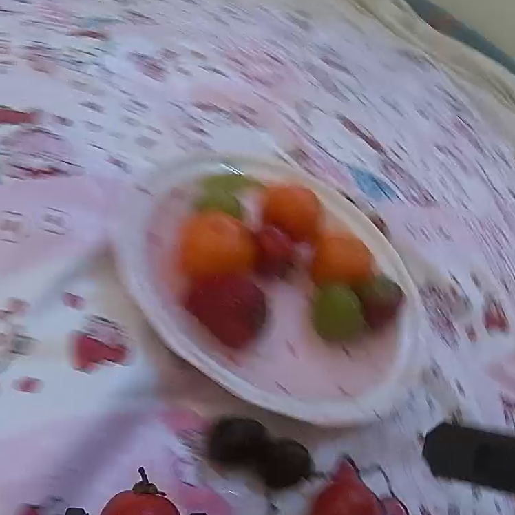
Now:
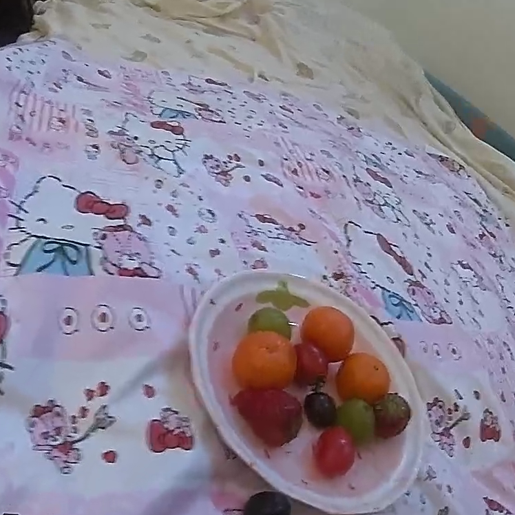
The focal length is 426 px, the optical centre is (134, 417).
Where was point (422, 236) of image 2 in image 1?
[393, 121]
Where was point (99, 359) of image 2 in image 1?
[9, 273]
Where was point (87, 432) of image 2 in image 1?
[0, 359]
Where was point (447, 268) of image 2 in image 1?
[426, 153]
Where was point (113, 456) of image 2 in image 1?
[31, 383]
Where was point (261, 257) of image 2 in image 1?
[202, 142]
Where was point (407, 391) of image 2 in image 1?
[395, 273]
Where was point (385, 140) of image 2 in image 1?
[341, 35]
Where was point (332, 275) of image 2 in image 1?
[290, 155]
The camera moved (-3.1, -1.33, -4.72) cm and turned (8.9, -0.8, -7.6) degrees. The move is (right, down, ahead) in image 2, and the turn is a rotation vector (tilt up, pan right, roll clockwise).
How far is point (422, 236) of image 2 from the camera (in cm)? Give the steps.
In image 1: (393, 121)
Lens distortion: too large to triangulate
Depth by eye ~ 43.0 cm
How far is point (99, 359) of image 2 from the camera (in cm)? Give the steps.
In image 1: (9, 273)
Lens distortion: too large to triangulate
Depth by eye ~ 25.9 cm
